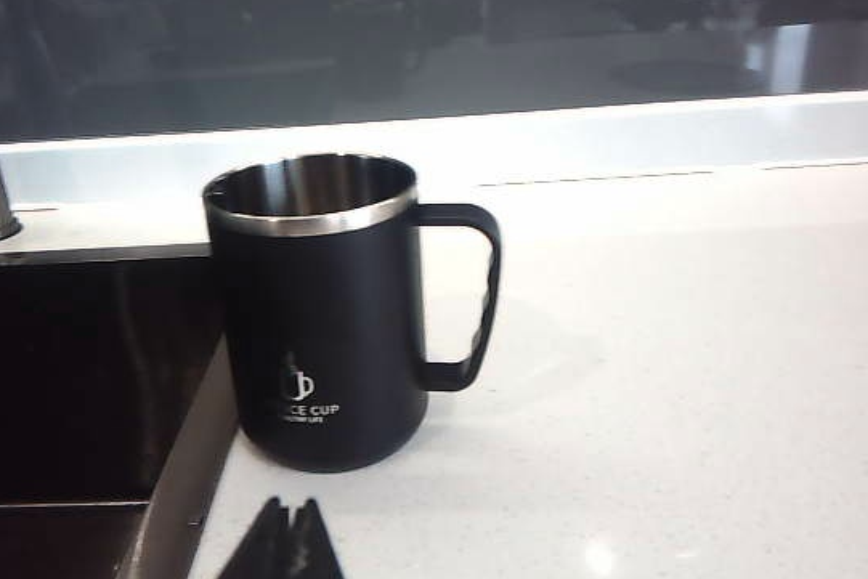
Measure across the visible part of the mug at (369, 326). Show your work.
Real size ≈ 12.6 cm
Edges: (341, 155), (390, 452)
Apparent size = sqrt((390 - 341)^2 + (452 - 155)^2) = 301 px
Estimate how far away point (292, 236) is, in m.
0.246
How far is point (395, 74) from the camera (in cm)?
59.6
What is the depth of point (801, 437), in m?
0.291
